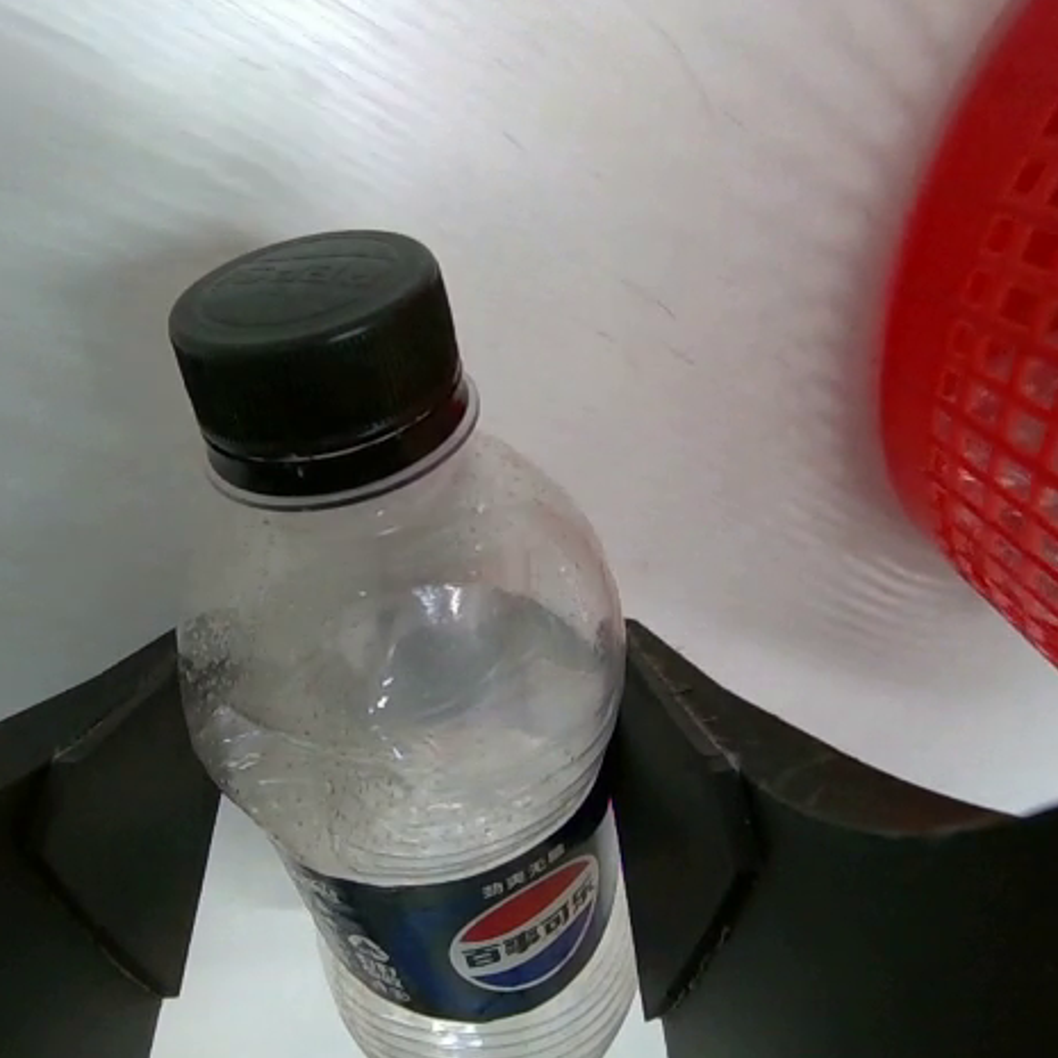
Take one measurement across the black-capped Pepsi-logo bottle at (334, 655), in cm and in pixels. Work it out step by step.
Actual size ≈ 5.7 cm
Edges: (180, 661), (621, 646)
Size in the image = sqrt((621 - 180)^2 + (661 - 646)^2) = 441 px
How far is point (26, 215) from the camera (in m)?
0.12
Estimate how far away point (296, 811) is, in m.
0.11
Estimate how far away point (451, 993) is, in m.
0.13
